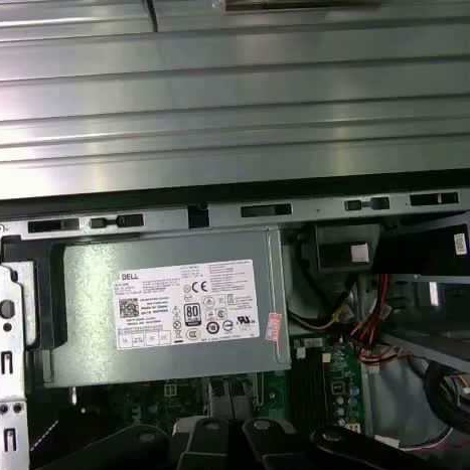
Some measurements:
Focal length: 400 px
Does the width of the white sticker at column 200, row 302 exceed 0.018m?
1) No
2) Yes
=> 2
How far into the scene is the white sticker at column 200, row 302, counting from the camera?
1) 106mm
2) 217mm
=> 2
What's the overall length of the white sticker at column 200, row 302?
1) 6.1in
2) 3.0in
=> 2
